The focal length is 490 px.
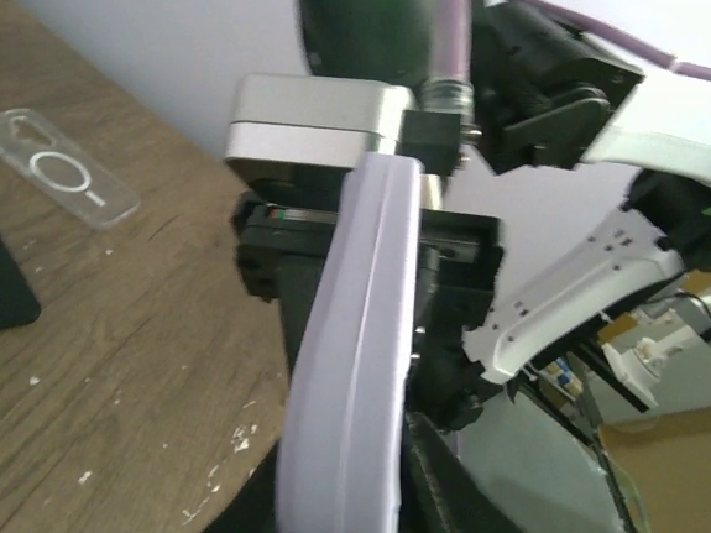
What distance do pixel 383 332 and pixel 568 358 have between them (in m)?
1.38

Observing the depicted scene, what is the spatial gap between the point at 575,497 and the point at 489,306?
0.72 m

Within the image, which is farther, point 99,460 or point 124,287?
point 124,287

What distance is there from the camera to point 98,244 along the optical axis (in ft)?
1.51

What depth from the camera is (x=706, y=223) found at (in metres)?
0.38

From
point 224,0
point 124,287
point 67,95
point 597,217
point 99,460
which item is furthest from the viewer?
point 597,217

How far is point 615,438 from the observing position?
3342 mm

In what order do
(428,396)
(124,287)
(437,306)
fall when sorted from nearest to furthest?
(437,306) → (124,287) → (428,396)

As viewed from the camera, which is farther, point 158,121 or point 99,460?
point 158,121

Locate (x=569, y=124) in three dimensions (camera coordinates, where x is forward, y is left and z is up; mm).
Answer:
(227, -101, 67)

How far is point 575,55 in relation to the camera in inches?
8.54

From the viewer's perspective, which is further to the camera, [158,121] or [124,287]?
[158,121]

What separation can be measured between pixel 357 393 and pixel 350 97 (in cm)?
7.5

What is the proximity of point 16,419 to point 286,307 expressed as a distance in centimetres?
26.7

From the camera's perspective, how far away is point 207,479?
0.221 feet

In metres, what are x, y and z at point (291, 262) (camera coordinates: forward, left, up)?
(0.165, 0.022, 0.001)

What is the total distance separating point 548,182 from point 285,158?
2.218 ft

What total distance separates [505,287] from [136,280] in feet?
1.84

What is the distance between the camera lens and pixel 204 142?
752 millimetres

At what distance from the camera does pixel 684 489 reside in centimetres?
284.5

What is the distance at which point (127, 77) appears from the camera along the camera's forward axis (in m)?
0.72

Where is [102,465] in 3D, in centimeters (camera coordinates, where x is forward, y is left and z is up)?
(33.0, 17.4, -13.7)

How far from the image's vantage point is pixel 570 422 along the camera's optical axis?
933mm
